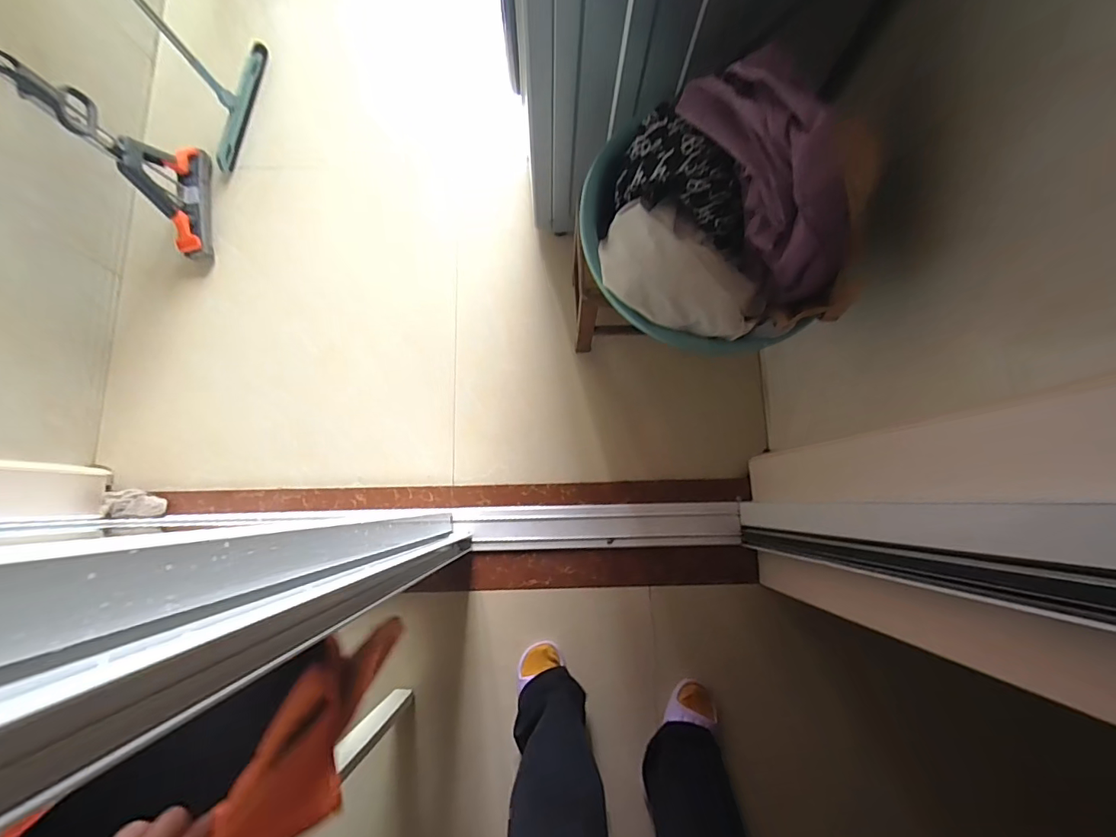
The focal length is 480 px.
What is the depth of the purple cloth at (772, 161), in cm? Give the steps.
Edges: (718, 74), (826, 296)
True span ≈ 31.6 cm
Span in pixels = √((826 - 718)² + (296 - 74)²) = 247 px
Depth = focal length · true span / span in pixels = 480 · 31.6 / 247 = 61.4 cm
